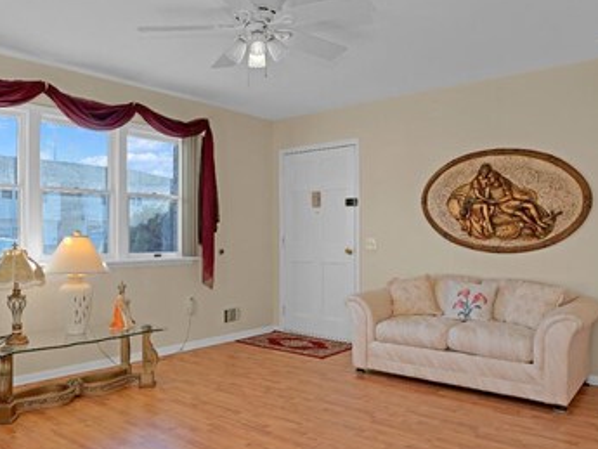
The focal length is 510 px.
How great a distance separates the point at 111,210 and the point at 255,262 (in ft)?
6.45

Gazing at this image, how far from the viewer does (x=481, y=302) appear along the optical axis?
4459mm

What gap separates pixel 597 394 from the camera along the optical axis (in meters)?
4.10

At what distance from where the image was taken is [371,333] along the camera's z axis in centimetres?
439

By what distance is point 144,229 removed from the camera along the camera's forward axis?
489 cm

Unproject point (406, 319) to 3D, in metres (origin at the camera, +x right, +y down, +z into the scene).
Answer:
(0.86, 0.79, 4.38)

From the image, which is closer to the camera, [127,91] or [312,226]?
[127,91]

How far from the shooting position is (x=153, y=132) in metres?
4.95

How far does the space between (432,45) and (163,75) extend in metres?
2.18

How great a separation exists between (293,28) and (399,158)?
2332mm

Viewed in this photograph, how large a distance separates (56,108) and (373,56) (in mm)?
2594

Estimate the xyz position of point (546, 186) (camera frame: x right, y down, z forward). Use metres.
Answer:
(2.01, -0.31, 4.57)

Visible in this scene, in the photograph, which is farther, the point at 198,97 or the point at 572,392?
the point at 198,97

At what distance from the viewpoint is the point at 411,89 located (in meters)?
5.12

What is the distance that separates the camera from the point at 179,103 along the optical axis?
510 cm

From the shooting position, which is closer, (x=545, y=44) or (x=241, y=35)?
(x=241, y=35)

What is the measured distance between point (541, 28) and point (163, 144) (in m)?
3.32

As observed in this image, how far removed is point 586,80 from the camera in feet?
14.5

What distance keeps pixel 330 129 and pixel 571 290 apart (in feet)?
9.18

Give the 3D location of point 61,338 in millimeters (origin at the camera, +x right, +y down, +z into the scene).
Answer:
(-1708, 820, 3486)

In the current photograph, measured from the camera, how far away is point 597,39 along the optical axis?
394 centimetres

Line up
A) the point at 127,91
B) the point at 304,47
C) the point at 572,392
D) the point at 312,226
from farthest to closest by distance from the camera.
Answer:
the point at 312,226
the point at 127,91
the point at 572,392
the point at 304,47

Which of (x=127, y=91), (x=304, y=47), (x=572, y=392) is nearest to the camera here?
(x=304, y=47)
